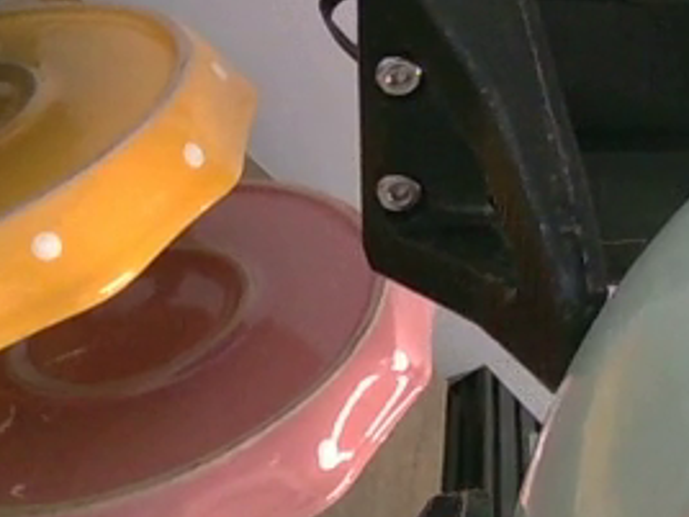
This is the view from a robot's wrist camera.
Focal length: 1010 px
**Question:** how much further is point column 124, row 348 than point column 68, row 145 from the cam
Measure in mm. Leave out the unit.
**Answer:** 61

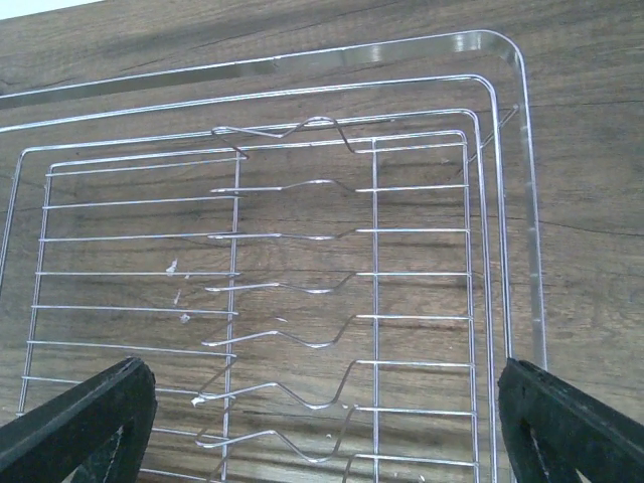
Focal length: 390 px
**Question:** how much further is point column 108, row 44 than point column 619, row 224 from the cam
Measure in mm. Leave out the unit.
**Answer:** 137

